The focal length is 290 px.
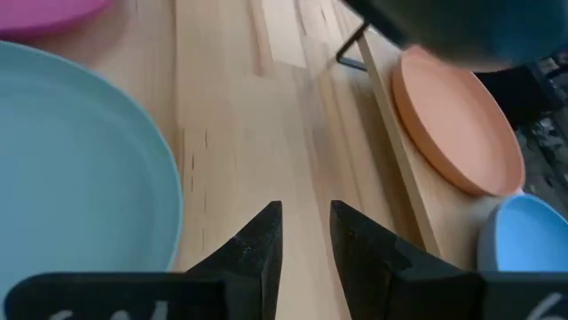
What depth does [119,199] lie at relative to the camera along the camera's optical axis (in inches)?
6.63

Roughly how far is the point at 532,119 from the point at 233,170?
7.441 feet

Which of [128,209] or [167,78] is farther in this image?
[167,78]

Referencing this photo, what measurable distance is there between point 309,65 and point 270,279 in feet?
0.92

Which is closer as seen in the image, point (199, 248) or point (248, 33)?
point (199, 248)

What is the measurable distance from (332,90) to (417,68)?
0.10 meters

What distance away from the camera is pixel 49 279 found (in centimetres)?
3.5

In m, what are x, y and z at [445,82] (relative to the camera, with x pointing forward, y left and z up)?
(0.346, -0.198, 0.096)

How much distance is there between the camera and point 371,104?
1.127 ft

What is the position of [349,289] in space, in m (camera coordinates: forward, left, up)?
(0.084, -0.020, -0.038)

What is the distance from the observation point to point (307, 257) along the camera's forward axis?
21.8 centimetres

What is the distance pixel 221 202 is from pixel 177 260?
0.05m

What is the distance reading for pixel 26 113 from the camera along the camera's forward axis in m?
0.17

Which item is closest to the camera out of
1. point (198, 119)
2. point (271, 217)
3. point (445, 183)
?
point (271, 217)

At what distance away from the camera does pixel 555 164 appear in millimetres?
2066

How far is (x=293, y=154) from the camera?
25.3 cm

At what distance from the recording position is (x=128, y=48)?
8.48 inches
